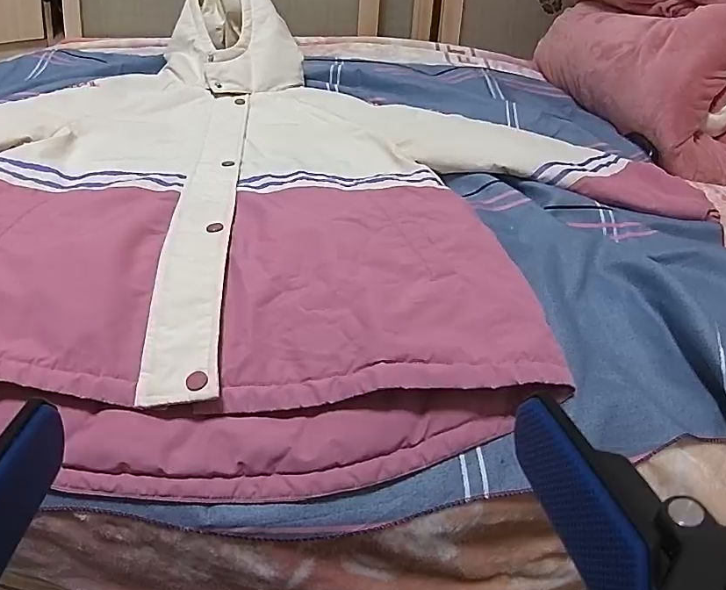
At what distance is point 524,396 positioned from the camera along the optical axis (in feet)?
1.242

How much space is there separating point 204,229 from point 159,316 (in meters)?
0.113

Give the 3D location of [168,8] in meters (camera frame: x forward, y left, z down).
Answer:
(1.168, 0.479, -0.726)

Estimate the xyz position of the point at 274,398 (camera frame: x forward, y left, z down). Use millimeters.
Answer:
(344, 56, 67)

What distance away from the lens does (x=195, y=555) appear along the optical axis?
1.077 feet

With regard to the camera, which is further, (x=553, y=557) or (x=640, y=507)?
(x=553, y=557)

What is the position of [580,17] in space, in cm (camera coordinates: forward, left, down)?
(99.1, -49.1, -57.9)

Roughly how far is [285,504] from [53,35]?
145.8cm

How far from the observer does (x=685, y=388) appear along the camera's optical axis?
40.1 cm

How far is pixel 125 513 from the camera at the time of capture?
1.007 ft

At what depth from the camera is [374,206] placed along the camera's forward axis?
509 millimetres

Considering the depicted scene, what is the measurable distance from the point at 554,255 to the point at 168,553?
41.8cm

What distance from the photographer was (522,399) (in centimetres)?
37.9

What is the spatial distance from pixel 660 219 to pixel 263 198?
46.6 centimetres

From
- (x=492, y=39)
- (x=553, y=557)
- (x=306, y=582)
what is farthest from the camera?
(x=492, y=39)

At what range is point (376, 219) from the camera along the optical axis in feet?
1.597

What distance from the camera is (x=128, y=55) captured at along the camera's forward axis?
3.088ft

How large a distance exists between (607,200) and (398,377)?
0.399 meters

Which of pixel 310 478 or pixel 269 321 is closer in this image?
pixel 310 478

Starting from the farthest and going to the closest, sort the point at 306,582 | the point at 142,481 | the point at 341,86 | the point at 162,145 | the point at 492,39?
the point at 492,39 > the point at 341,86 > the point at 162,145 > the point at 306,582 > the point at 142,481

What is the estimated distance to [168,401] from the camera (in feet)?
1.068

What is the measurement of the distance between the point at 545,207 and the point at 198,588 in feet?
1.660
